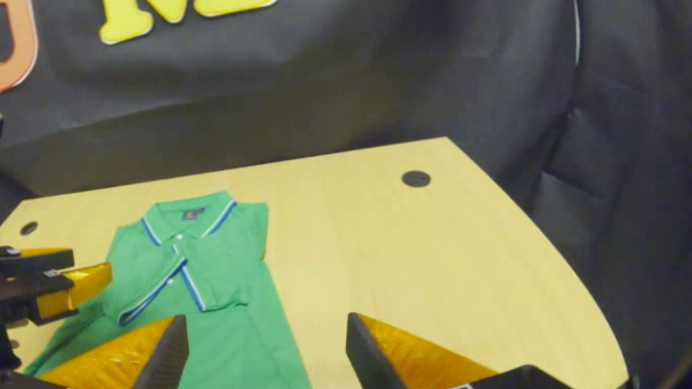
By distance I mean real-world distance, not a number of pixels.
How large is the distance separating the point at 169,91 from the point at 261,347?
0.523m

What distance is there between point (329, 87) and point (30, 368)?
0.741 m

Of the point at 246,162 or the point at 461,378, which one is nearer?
the point at 461,378

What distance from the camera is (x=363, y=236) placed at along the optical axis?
0.483 meters

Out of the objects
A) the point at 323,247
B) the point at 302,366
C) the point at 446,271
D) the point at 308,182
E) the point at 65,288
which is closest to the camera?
the point at 65,288

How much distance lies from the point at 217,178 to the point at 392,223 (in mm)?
376

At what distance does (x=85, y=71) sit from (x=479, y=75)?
83.2 cm

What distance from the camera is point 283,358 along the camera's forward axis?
315mm

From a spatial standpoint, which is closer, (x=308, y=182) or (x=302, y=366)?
(x=302, y=366)

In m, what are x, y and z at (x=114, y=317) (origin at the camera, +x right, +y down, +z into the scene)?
(-0.296, 0.198, 0.331)

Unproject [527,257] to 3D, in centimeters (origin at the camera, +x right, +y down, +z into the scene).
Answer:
(27.0, 10.2, 41.8)

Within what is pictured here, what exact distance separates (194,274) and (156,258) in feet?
0.287

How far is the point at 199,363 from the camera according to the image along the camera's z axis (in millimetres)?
300

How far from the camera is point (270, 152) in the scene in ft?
2.193

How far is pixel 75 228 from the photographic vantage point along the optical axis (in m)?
0.491

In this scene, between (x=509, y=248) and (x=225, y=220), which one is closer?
(x=509, y=248)

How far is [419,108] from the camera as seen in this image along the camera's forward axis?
676 mm

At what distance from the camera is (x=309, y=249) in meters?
0.465

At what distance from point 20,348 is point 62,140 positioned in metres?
0.519

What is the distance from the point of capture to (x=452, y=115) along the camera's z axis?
2.301ft

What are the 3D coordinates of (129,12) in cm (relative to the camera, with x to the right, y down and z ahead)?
(-37.0, -38.4, 41.4)

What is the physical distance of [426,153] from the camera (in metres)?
0.682

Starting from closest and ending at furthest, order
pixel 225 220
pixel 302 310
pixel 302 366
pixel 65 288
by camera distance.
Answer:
pixel 65 288, pixel 302 366, pixel 302 310, pixel 225 220
